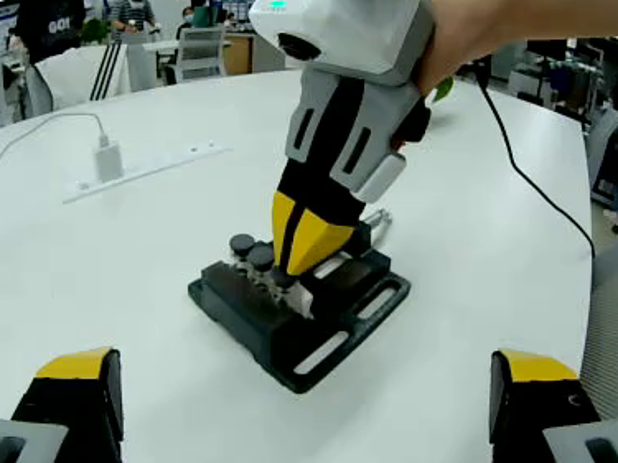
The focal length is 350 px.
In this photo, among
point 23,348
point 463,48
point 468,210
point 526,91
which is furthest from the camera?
point 526,91

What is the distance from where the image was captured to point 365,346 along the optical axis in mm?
256

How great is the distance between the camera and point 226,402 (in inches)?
8.15

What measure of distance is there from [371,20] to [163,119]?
68.8cm

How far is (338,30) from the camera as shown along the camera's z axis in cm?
12.7

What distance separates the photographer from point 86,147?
0.548m

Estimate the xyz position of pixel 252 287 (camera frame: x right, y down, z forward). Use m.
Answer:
(-0.039, 0.039, 0.238)

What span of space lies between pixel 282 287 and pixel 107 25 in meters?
3.813

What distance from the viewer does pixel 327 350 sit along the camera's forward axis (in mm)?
250

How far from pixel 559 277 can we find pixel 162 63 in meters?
3.942

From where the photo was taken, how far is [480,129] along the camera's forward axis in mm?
834

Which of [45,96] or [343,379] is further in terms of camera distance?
[45,96]

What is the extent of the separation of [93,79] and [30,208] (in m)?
0.746

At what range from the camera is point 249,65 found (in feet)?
14.073

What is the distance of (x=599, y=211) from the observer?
6.511 feet

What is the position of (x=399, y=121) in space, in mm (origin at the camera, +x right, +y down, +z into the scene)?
(46, -55, 165)

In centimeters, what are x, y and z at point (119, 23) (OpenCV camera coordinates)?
(-205.1, -221.4, 287.6)

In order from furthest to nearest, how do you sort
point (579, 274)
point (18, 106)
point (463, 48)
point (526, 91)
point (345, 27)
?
point (526, 91)
point (18, 106)
point (579, 274)
point (463, 48)
point (345, 27)

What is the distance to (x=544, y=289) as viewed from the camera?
316 mm

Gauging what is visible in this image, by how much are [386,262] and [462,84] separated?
1695 millimetres

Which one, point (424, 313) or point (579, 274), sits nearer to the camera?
point (424, 313)

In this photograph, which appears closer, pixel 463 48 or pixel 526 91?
pixel 463 48
